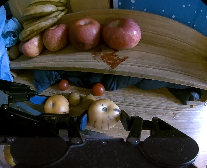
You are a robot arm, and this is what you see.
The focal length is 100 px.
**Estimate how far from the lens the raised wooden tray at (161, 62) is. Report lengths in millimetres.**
~152mm

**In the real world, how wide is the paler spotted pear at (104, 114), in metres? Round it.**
~0.04m

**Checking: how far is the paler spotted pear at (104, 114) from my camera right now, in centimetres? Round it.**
~12cm

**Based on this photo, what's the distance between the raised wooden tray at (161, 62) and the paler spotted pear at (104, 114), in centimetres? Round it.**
~14cm

